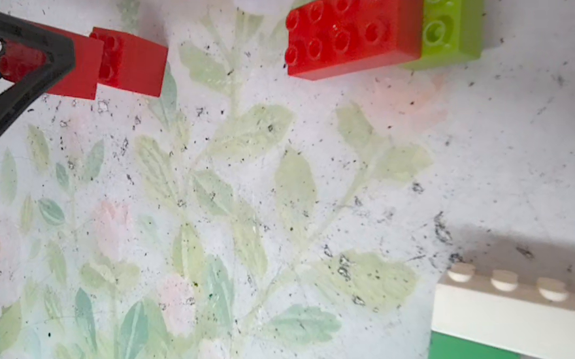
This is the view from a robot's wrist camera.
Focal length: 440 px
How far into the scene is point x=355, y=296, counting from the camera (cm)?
23.8
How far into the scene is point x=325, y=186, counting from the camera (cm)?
24.4
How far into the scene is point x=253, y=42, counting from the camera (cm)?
26.1
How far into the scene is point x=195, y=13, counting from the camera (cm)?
27.8
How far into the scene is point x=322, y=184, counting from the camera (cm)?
24.4
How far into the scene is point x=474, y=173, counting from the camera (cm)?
21.3
